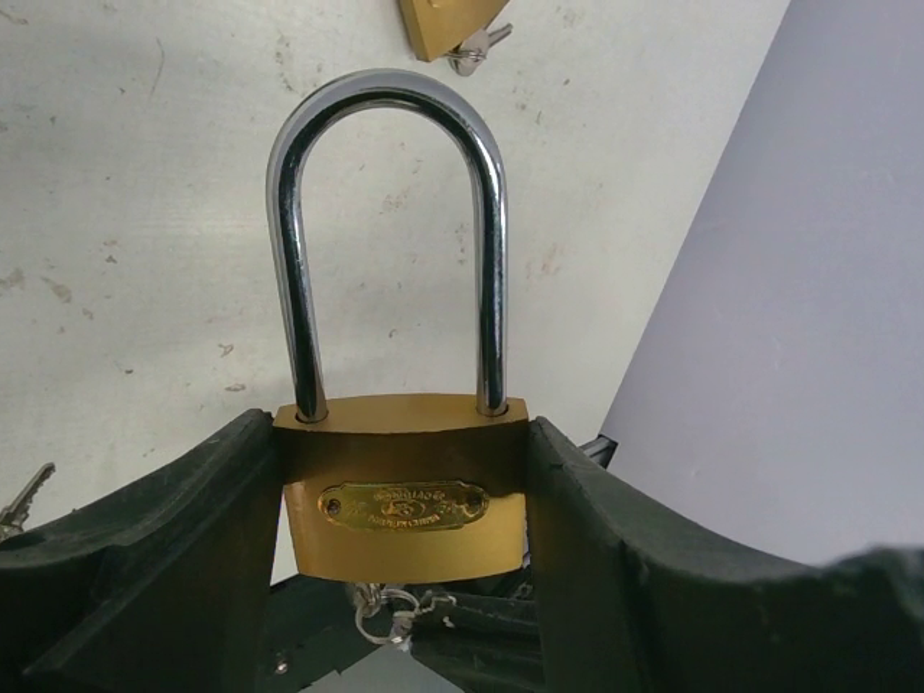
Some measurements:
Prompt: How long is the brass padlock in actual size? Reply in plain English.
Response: In real life, the brass padlock is about 11.4 centimetres long.

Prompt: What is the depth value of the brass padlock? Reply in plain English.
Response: The brass padlock lies at roughly 14.0 centimetres from the camera.

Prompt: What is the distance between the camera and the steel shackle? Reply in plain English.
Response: The z-distance from the camera to the steel shackle is 33.2 centimetres.

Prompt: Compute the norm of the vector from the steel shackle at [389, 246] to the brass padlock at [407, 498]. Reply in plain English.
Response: Straight-line distance, the steel shackle to the brass padlock: 21.3 centimetres.

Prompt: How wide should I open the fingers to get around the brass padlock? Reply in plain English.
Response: The estimated width of the brass padlock is 4.6 centimetres.

